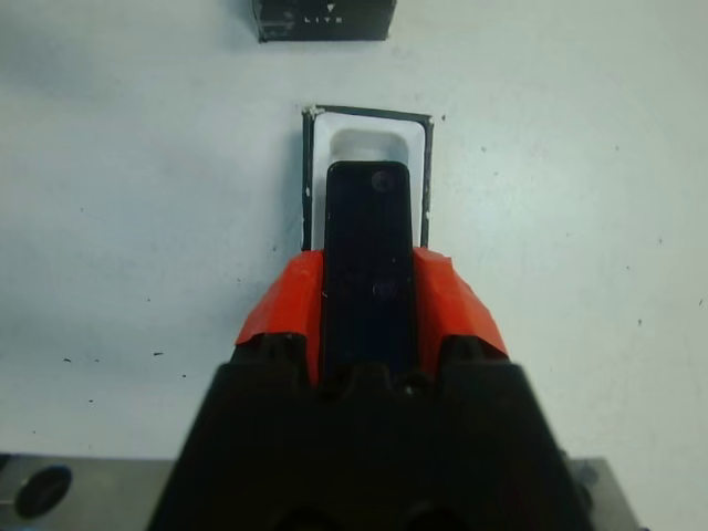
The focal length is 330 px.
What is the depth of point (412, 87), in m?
0.146
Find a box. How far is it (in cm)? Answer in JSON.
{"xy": [281, 19], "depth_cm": 12.4}
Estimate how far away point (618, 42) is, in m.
0.155
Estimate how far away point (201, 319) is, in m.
0.143
